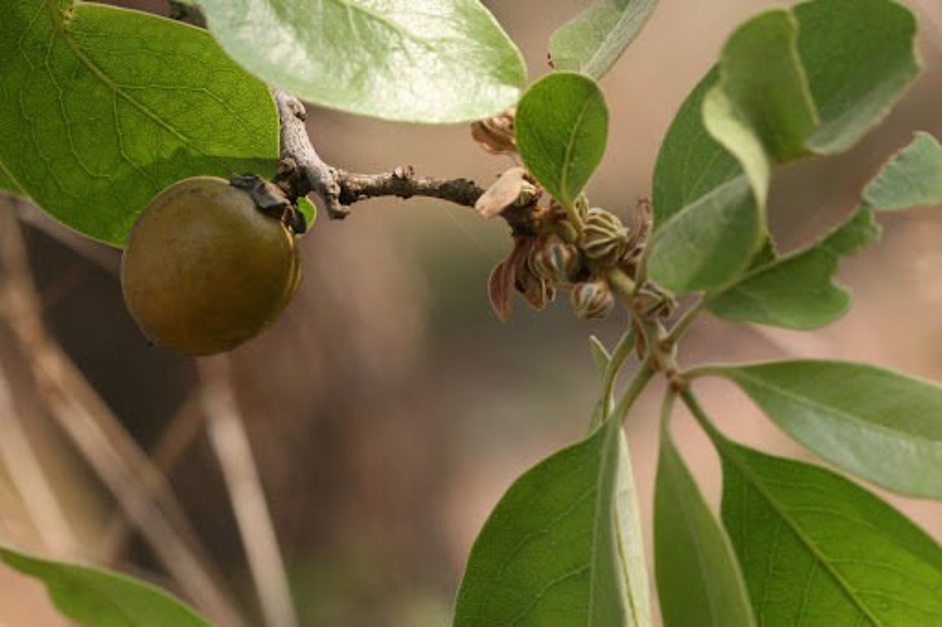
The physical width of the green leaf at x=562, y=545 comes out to 2.6 cm.
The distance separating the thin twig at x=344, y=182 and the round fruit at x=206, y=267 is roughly 2.3 cm.
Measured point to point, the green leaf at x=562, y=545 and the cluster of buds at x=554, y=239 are 4.2 cm apart.
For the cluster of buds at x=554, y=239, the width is 2.5 cm.
